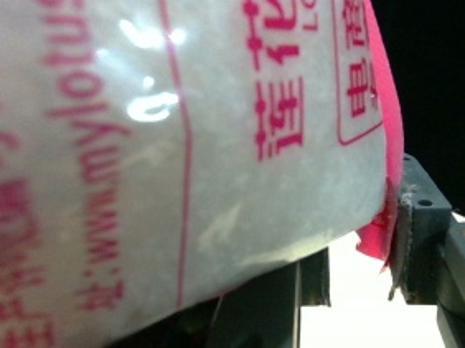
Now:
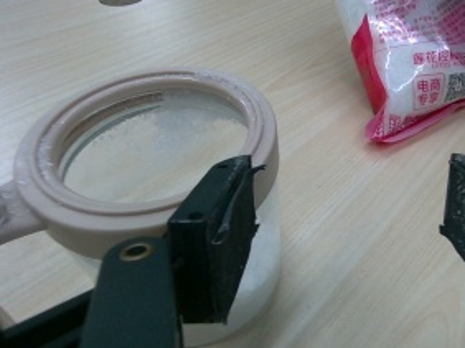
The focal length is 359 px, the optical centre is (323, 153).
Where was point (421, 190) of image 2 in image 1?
out of view
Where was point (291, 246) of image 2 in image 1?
out of view
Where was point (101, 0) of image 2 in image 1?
out of view
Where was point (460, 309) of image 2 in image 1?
out of view
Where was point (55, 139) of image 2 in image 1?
out of view
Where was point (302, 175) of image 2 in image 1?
out of view
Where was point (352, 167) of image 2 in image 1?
out of view
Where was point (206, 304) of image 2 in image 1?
on the gripper
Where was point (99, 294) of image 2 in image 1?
on the gripper
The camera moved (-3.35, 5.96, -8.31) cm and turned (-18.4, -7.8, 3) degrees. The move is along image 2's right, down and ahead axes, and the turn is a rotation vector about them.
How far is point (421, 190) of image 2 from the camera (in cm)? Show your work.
Same point in image 1: out of view, so can't triangulate
Depth ≈ 23.2 cm
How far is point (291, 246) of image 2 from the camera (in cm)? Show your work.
Same point in image 1: out of view, so can't triangulate
Depth ≈ 19.6 cm
